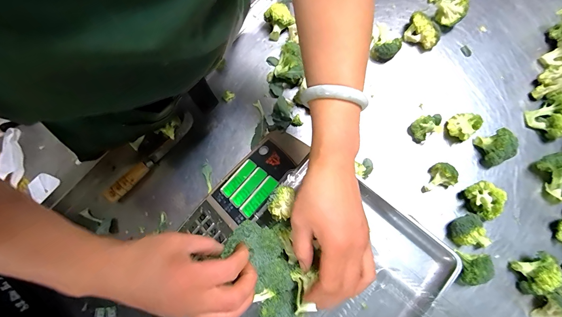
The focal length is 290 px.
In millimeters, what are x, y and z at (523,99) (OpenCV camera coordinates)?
(452, -110, 525)

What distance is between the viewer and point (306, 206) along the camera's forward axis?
276 millimetres

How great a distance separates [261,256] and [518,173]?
1.573ft

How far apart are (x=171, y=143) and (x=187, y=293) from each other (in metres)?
0.353

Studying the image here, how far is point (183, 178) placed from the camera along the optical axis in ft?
1.712

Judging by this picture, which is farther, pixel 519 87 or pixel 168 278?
pixel 519 87

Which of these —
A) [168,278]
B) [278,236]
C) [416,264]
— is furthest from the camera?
[416,264]

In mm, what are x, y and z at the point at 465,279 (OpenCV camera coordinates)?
(279, 183, 432)

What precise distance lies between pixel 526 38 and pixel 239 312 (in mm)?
702

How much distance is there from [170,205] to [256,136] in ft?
0.641

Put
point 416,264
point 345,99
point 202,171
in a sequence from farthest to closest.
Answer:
point 202,171 → point 416,264 → point 345,99

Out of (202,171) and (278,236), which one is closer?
(278,236)

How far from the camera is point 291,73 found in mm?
518

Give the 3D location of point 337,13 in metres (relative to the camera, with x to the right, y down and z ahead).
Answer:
(0.052, -0.132, 0.258)

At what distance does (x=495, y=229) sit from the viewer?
0.469m

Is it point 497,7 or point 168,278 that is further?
point 497,7

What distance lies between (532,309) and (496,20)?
520 mm

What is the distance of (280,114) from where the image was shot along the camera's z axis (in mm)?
538

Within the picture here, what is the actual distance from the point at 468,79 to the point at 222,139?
0.482m

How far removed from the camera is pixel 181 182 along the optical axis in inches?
20.51

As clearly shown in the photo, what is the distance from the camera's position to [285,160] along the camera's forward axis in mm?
458

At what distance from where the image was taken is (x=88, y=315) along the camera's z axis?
1.637 feet

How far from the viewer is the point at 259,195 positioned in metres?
0.451
